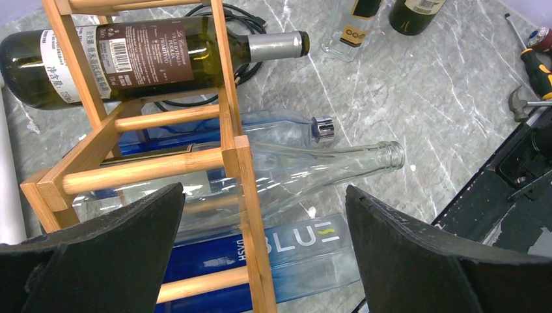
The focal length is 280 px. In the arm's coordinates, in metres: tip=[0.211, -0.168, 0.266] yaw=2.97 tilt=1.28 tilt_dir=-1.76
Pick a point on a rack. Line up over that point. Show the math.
Rack: at (52, 187)
Where the gripper would land: (261, 208)
Gap right in the picture ≈ -0.118 m
Gap up in the picture ≈ 0.002 m
Picture right, in the arm's axes = (cos(yaw), sin(yaw)) = (cos(2.97), sin(2.97)) = (-0.985, 0.171)
Picture up, in the arm's axes = (-sin(yaw), cos(yaw)) = (-0.171, -0.985)
Move = gap right · picture right + gap up · picture up = -0.118 · (-0.985, 0.171) + 0.002 · (-0.171, -0.985) = (0.116, -0.022) m
Goal = tip + move = (0.211, -0.168) + (0.116, -0.022) = (0.327, -0.190) m
Distance to move = √(0.116² + (-0.022)²) = 0.118 m
Lined up before moving (within 0.02 m)? 0.118 ≥ 0.02, so no
